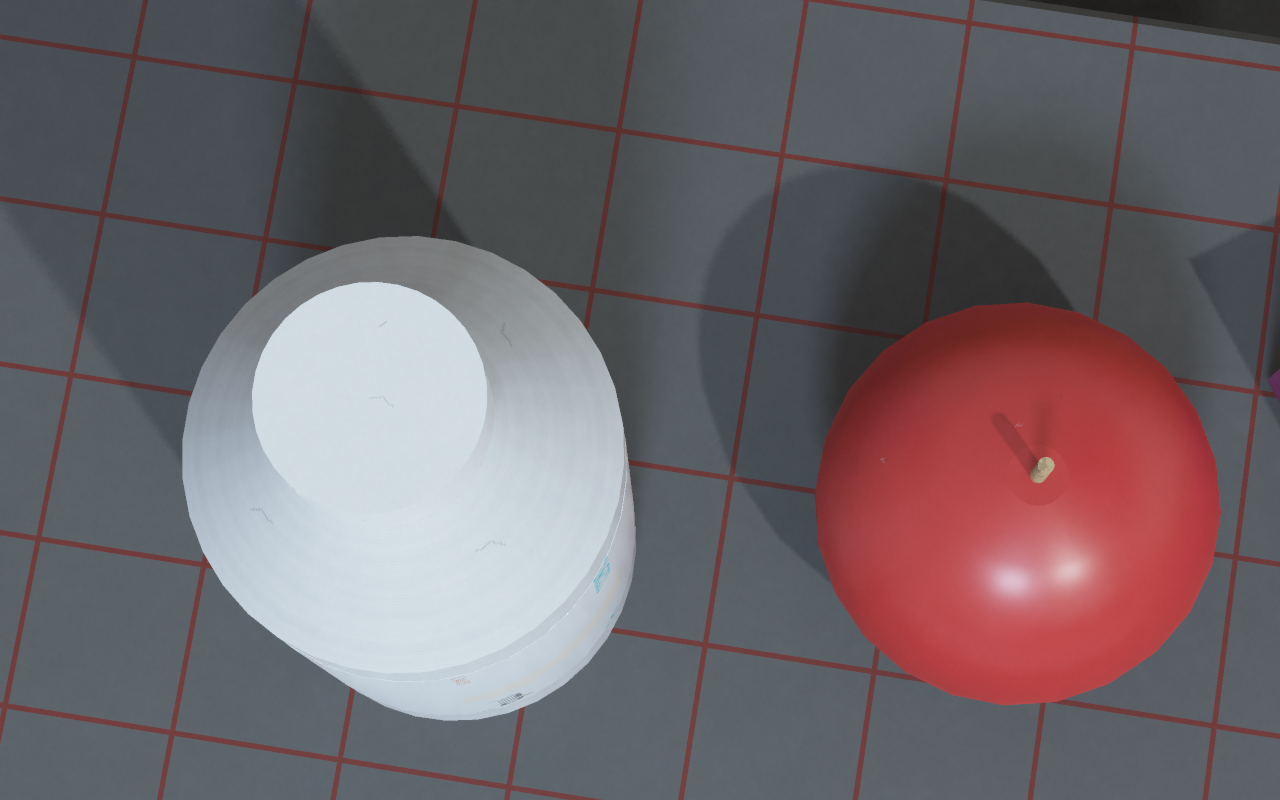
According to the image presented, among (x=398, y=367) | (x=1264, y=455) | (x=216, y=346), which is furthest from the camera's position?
(x=1264, y=455)

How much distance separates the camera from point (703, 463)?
506 mm

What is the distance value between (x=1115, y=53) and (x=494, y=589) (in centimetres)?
18.7

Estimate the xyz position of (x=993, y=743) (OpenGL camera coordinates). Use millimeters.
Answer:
(61, -60, -497)

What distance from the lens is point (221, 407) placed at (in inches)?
15.66

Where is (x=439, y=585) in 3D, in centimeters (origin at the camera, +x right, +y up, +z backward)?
(-2.7, -2.5, -38.8)

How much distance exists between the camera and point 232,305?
0.513 metres

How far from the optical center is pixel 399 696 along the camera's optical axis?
1.470 ft

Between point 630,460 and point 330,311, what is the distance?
0.148 m

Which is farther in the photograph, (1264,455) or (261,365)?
(1264,455)

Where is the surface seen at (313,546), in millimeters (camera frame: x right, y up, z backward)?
(-44, -20, -385)

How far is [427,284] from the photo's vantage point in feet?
1.296

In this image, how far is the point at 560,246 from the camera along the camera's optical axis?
1.686 feet

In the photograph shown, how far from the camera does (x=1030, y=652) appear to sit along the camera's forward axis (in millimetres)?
450

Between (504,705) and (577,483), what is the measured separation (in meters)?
0.095

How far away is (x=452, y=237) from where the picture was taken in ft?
1.688

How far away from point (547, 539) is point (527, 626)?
0.047 feet

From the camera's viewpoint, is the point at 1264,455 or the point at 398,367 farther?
the point at 1264,455

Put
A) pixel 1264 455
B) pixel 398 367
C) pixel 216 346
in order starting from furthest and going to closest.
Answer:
pixel 1264 455, pixel 216 346, pixel 398 367

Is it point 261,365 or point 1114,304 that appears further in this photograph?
point 1114,304

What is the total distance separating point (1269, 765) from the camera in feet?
1.626

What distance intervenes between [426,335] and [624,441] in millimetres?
58

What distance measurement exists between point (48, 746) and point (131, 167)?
10.5cm
